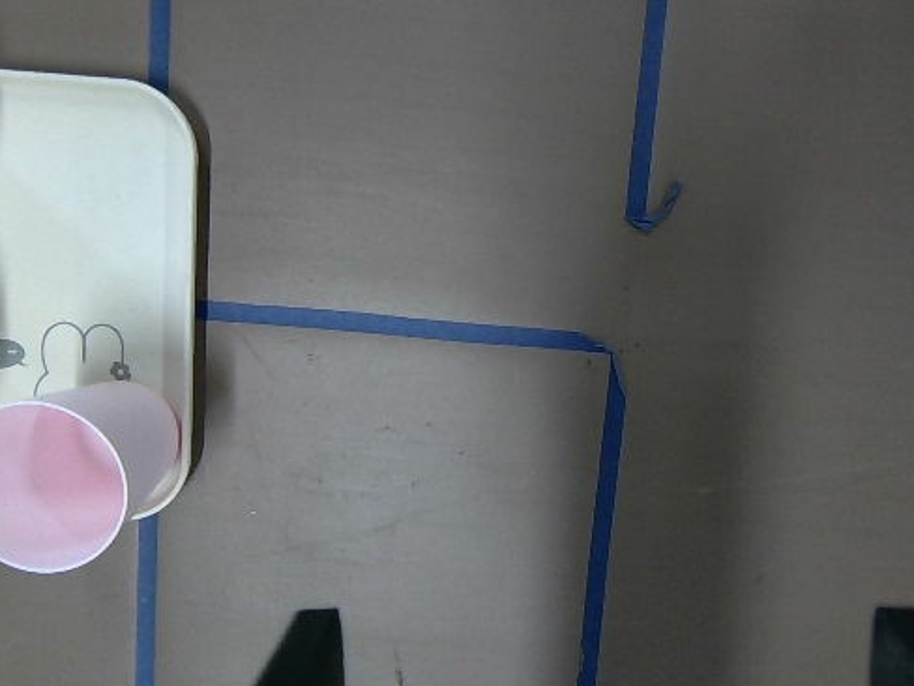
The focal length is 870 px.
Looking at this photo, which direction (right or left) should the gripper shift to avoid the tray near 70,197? right
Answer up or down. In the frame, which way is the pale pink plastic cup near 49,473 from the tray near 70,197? down
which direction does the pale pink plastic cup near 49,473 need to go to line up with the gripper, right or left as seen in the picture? right
